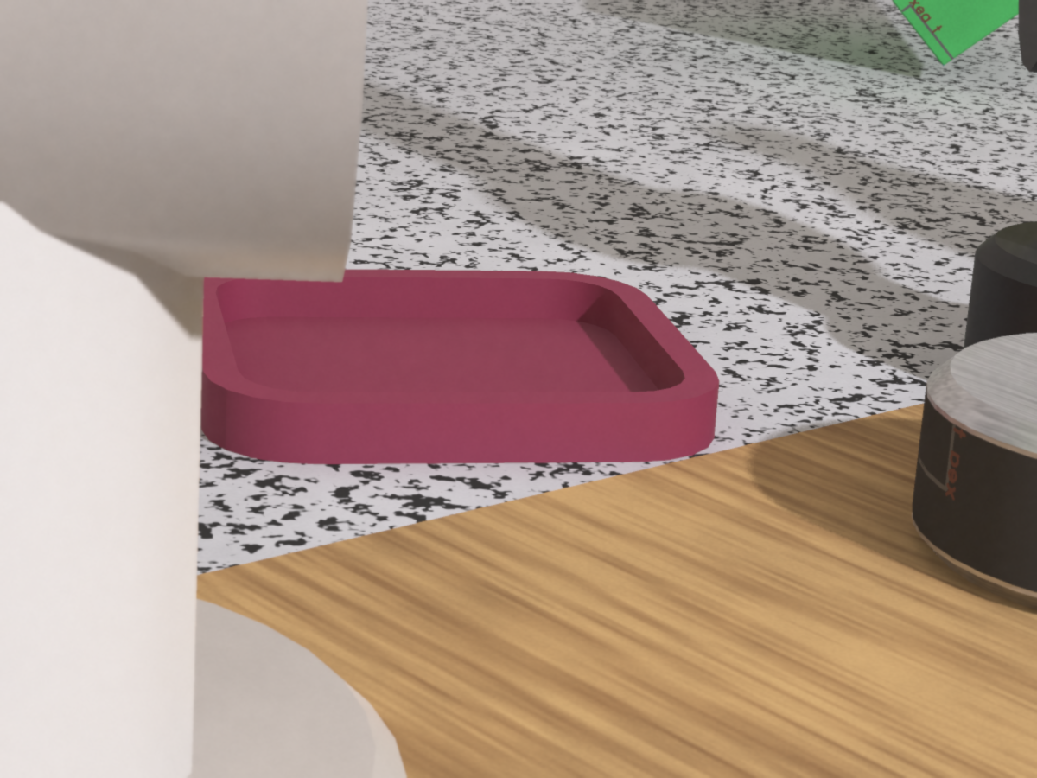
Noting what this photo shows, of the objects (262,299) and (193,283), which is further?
(262,299)

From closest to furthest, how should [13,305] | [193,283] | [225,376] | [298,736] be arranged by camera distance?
1. [13,305]
2. [193,283]
3. [298,736]
4. [225,376]

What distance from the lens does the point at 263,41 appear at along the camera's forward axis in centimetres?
23.0

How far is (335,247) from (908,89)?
748mm

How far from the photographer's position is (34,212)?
0.806 feet

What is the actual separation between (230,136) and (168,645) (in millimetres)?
71

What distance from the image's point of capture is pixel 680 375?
1.776 ft

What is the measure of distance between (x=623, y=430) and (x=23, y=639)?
0.879ft

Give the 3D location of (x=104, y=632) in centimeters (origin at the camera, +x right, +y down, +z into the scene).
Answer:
(-4.5, 2.7, 26.8)

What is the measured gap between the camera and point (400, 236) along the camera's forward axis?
2.278 ft

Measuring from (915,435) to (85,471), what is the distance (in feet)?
1.043

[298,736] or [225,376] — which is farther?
[225,376]

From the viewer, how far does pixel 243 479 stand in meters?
0.495

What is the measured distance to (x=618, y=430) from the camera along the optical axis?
51.7cm

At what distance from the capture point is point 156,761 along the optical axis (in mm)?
283

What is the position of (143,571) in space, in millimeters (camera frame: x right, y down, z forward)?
(-42, 20, 271)

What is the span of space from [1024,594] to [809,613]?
0.040 m

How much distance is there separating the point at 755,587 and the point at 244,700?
0.534 feet

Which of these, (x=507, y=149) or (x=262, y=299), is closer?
(x=262, y=299)

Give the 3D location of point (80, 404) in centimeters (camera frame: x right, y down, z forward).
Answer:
(-4.6, 0.2, 25.8)

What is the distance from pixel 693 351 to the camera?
0.555m

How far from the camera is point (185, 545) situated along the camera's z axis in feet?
0.922

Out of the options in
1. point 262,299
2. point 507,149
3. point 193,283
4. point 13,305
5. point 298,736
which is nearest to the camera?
point 13,305
